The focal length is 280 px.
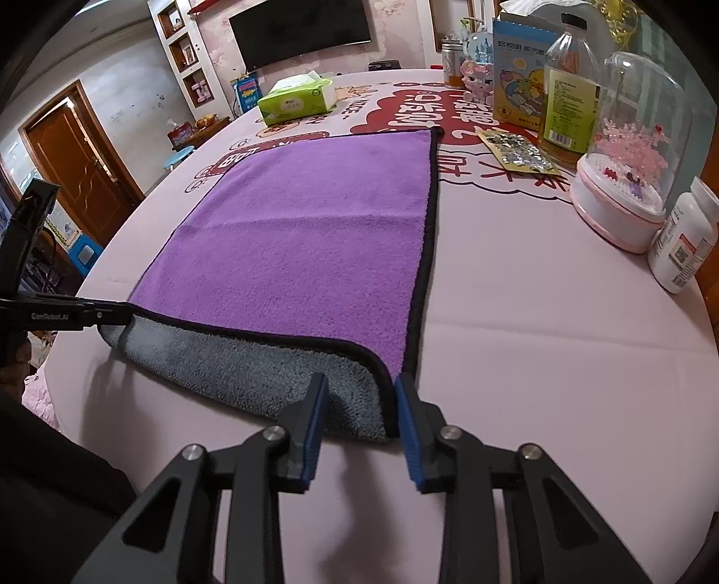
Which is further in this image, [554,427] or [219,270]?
[219,270]

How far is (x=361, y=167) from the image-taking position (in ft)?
0.84

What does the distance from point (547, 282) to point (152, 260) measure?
0.40m

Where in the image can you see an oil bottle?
(571,99)

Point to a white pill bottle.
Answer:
(683, 242)

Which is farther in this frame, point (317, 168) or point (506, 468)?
point (317, 168)

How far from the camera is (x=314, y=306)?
0.562 ft

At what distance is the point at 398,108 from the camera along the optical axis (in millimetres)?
379

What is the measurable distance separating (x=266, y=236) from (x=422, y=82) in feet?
2.00

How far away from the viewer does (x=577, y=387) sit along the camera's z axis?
0.381 ft

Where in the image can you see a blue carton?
(516,67)

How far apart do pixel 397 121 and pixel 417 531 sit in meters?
0.46

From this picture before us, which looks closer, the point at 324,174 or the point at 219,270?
the point at 219,270

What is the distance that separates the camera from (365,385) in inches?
5.17

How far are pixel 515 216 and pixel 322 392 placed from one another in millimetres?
201

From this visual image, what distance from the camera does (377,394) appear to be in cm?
12.8

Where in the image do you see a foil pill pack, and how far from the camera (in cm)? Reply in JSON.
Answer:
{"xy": [516, 150], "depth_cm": 23.7}

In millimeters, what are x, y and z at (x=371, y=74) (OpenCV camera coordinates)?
(33, -738, 632)

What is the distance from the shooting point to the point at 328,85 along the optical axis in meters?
0.40

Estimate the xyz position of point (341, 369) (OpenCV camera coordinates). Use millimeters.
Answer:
(-10, 31, 138)

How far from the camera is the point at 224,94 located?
174.3 centimetres
